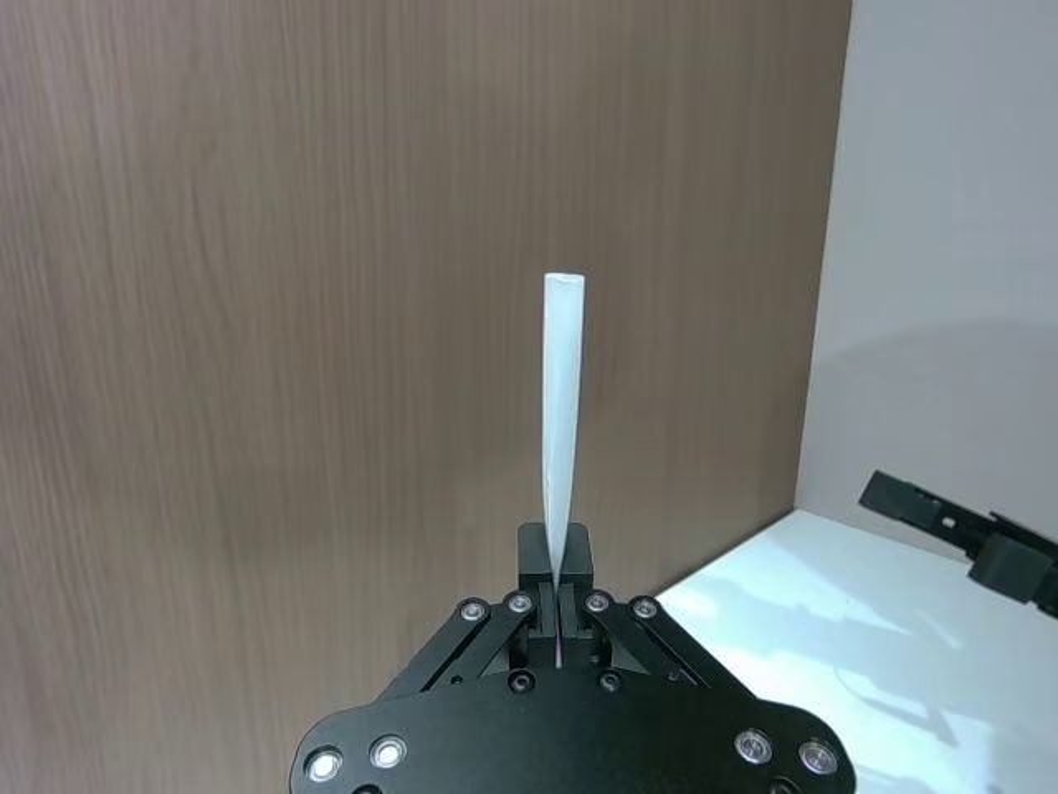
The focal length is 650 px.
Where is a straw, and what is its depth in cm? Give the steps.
Pixel: (561, 429)
Edges: (563, 273), (563, 558)
Span in the image = 558 − 273 = 285 px
Actual span ≈ 6.9 cm
Distance from the camera = focal length × actual span ÷ span in the image = 650 × 6.9 ÷ 285 = 15.7 cm
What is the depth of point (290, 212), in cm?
32.1
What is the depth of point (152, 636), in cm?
31.9
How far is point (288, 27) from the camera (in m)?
0.301
